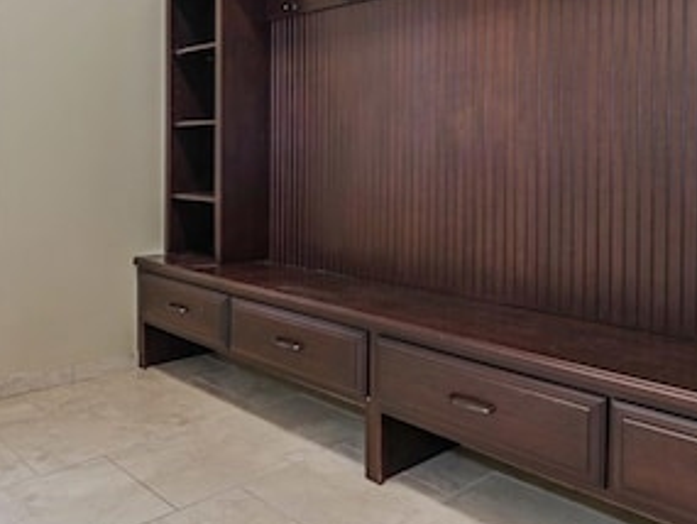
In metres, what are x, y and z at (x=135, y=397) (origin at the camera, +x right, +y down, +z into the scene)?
(-0.95, 0.59, 3.15)

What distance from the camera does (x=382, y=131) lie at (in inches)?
115

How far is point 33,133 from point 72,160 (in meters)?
0.23

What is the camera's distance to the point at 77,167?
3.20 m

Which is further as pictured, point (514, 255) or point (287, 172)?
point (287, 172)

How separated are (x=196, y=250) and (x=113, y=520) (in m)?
1.69

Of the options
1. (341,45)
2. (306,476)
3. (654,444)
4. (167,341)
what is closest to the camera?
(654,444)

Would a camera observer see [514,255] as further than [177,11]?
No

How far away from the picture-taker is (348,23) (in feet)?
9.72

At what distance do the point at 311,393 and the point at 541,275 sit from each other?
1.24m

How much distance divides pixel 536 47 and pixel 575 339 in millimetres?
970

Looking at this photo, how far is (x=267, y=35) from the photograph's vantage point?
3266mm

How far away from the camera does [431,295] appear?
2787mm

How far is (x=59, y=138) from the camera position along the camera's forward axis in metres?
3.12

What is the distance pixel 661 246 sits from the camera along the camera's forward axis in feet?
7.41

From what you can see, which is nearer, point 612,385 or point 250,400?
point 612,385

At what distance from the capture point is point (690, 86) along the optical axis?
215 cm

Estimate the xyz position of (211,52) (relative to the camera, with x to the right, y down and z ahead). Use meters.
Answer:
(-0.69, -1.04, 3.39)

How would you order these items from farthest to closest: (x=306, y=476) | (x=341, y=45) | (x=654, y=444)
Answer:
(x=341, y=45) → (x=306, y=476) → (x=654, y=444)

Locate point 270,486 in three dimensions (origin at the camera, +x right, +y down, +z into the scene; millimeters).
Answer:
(-270, 716, 2434)

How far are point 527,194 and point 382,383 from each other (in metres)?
0.81

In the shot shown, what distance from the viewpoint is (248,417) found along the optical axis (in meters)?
3.00

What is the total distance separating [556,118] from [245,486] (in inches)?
62.3
